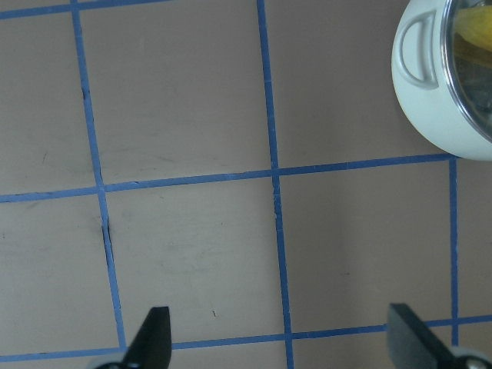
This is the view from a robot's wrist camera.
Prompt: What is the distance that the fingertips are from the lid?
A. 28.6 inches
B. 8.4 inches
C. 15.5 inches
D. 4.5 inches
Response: C. 15.5 inches

